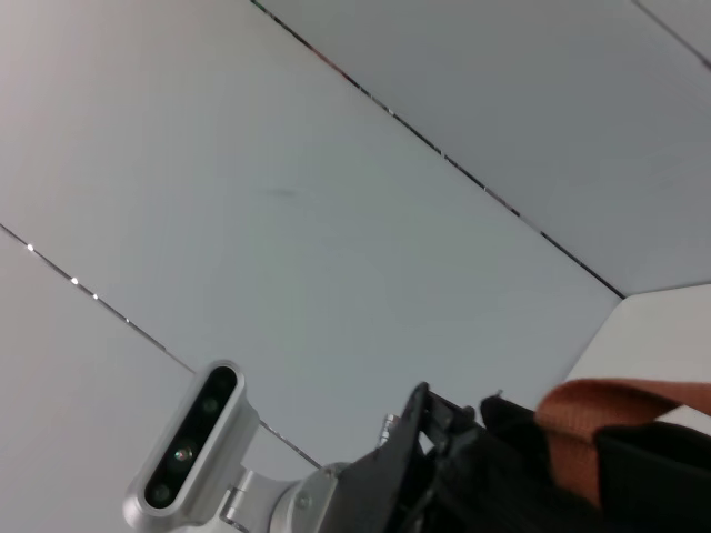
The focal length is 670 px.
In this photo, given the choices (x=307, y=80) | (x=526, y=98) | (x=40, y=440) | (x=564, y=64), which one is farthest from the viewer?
(x=307, y=80)

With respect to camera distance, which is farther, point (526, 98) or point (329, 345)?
point (329, 345)

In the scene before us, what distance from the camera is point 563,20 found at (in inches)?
20.85

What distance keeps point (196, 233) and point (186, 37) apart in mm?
246

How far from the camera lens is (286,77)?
0.849 metres

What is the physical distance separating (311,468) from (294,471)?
0.066ft

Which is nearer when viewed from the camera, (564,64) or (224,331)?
(564,64)

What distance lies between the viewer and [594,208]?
73.5cm

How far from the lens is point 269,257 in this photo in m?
0.823

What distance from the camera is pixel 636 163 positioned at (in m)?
0.620

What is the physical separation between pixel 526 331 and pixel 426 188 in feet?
0.730

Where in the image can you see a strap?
(622, 412)

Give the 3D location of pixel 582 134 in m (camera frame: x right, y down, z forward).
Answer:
(0.206, -0.125, 0.637)

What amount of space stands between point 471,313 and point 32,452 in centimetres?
53.5

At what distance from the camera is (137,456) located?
774 millimetres

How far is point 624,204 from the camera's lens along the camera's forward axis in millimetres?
689

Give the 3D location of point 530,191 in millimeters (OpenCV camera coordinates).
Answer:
(198, -91, 800)

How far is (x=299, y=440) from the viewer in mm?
806
